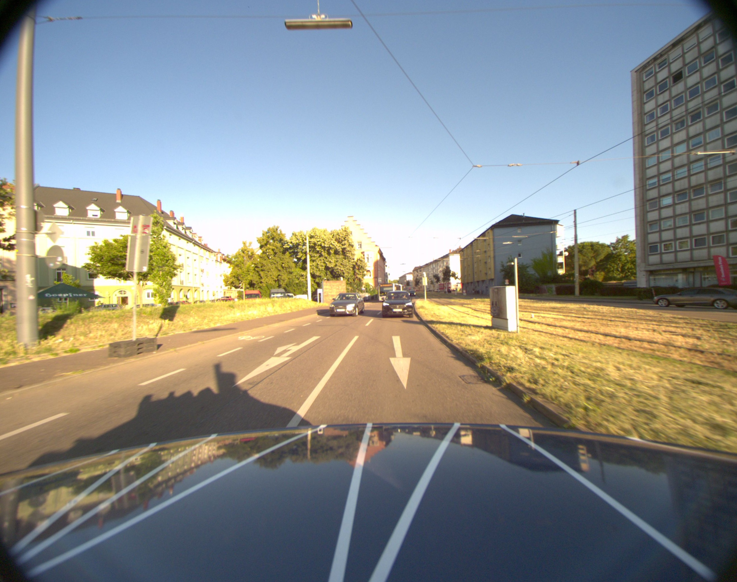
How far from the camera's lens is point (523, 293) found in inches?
2075

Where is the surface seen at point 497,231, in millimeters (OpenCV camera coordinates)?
(28125, -13806, 57095)

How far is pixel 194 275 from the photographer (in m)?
55.4

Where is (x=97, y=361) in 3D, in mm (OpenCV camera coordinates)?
(-6596, 1632, 6275)

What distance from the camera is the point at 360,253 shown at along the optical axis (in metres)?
63.6

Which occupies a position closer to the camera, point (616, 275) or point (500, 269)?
point (500, 269)

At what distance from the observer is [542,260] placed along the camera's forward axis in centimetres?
5577

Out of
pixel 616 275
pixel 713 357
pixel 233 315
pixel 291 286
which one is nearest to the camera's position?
pixel 713 357

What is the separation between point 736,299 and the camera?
52.9 ft

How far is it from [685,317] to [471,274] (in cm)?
6662

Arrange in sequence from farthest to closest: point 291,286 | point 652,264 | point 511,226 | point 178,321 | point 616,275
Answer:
point 616,275, point 511,226, point 291,286, point 652,264, point 178,321

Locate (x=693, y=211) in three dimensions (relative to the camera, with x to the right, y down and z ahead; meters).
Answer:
(38.29, -9.70, 30.64)

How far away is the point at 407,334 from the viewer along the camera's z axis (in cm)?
1041

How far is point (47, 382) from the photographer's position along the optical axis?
4.80m

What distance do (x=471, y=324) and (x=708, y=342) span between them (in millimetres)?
7070

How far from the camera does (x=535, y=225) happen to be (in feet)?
184

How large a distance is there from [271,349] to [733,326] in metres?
17.7

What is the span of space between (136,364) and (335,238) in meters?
45.9

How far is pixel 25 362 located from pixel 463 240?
2161cm

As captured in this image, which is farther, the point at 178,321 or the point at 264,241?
the point at 264,241

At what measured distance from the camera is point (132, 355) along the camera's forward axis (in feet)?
20.1

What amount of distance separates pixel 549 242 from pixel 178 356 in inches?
2622
